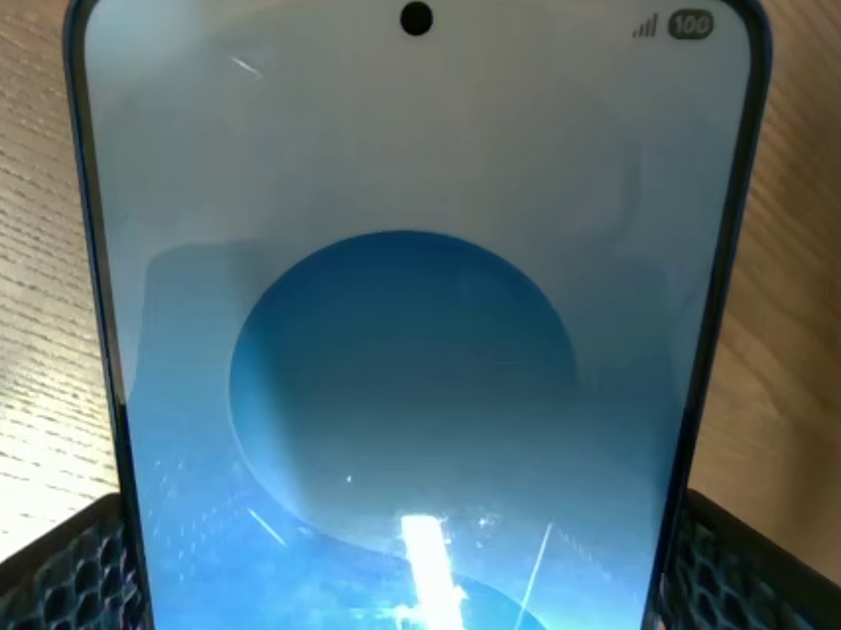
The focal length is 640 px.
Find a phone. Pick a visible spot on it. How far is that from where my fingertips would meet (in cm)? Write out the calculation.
Where the fingertips would meet: at (381, 532), depth ≈ 9.5 cm
Phone: at (414, 156), depth ≈ 7.0 cm
Ahead = object depth - fingertip depth = 7.0 - 9.5 = -2.5 cm
Right of the fingertips ≈ 0.4 cm
Down from the fingertips ≈ -5.0 cm
Distance = √(ahead² + right² + down²) = √((-2.5)² + 0.4² + (-5.0)²) = 5.6 cm
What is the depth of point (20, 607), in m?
0.07
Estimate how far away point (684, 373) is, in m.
0.08
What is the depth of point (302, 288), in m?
0.07
